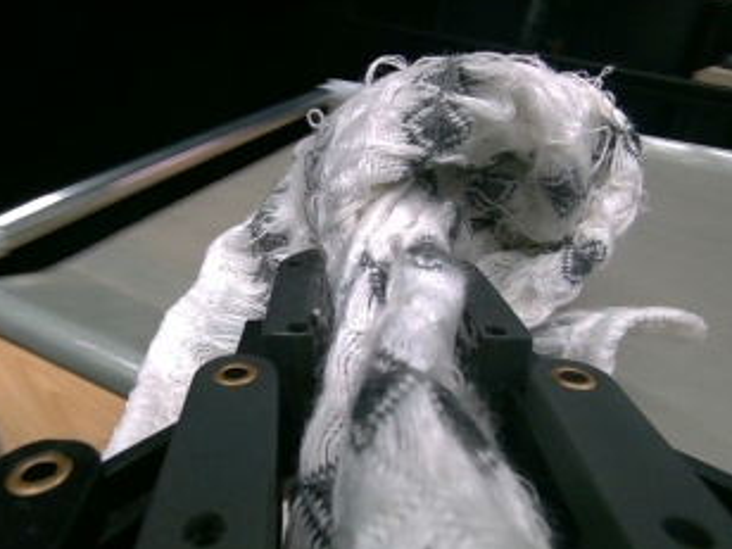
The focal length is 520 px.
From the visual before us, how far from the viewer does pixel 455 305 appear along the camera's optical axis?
0.271 ft

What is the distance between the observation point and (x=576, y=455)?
0.060m

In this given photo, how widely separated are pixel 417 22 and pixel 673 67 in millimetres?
675

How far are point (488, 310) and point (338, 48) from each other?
157.6cm

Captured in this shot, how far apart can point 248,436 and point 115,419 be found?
308 mm

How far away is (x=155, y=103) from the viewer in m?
1.217

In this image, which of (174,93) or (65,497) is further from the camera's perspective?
(174,93)

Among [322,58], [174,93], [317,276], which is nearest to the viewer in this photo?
[317,276]

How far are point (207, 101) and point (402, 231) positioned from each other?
1.389m

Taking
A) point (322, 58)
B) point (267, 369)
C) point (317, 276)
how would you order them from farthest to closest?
1. point (322, 58)
2. point (317, 276)
3. point (267, 369)

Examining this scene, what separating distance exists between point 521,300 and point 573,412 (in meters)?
0.053

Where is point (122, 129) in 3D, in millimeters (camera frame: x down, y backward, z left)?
(-338, -1167, 568)

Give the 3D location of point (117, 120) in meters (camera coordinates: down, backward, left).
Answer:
(-0.356, -1.151, 0.572)

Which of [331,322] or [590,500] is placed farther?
[331,322]

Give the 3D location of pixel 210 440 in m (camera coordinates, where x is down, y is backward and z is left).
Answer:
(0.019, -0.058, 0.018)

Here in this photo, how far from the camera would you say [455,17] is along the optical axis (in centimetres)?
148.1

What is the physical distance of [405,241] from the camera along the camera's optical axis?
0.300 feet

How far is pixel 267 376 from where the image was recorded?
0.070 m

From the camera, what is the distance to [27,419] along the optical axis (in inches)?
12.22

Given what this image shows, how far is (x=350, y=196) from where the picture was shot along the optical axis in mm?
95

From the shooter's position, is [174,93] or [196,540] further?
[174,93]

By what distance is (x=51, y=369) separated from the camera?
1.140 ft
